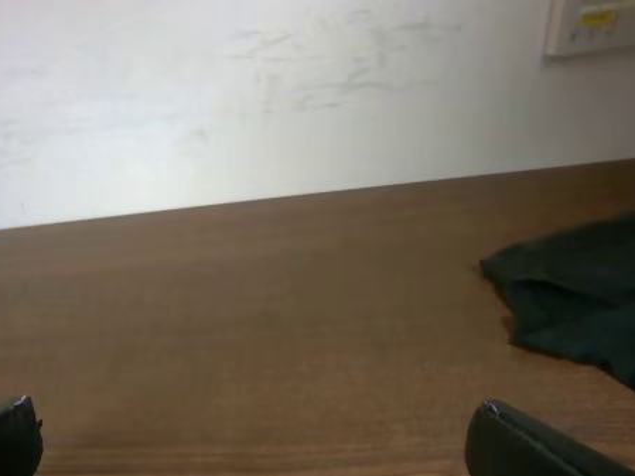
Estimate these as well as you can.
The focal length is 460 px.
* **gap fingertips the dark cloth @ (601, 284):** 40.4 cm
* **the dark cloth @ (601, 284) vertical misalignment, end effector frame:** down 10.9 cm
